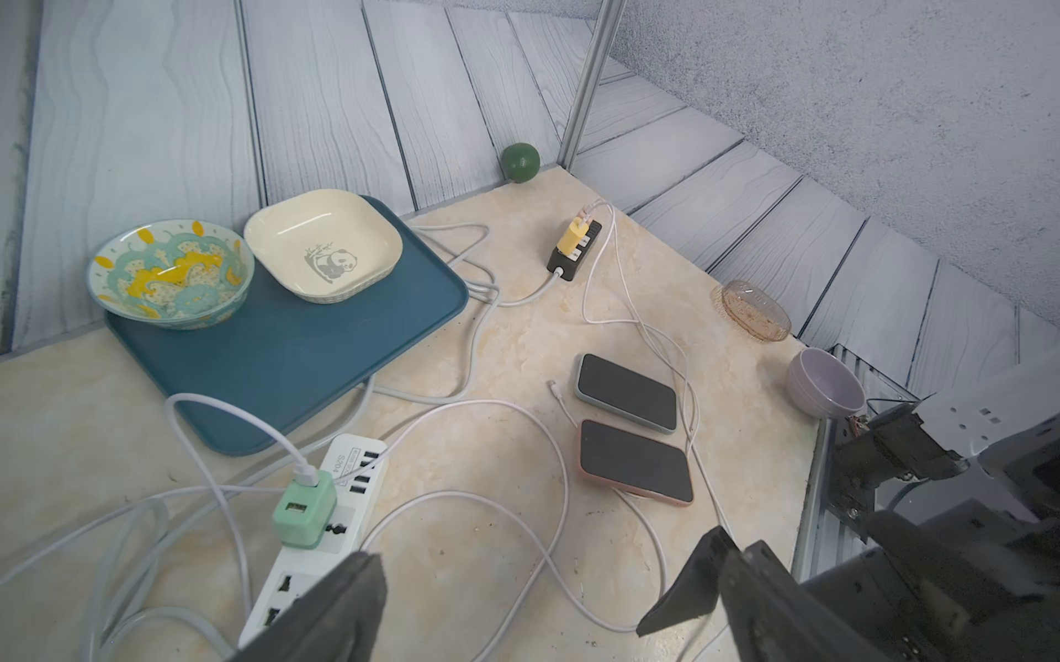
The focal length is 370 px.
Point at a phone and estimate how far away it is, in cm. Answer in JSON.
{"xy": [624, 460], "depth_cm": 42.6}
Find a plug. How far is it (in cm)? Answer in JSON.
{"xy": [300, 516], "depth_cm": 25.1}
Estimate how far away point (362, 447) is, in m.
0.334
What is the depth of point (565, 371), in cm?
49.1
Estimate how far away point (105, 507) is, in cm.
28.3
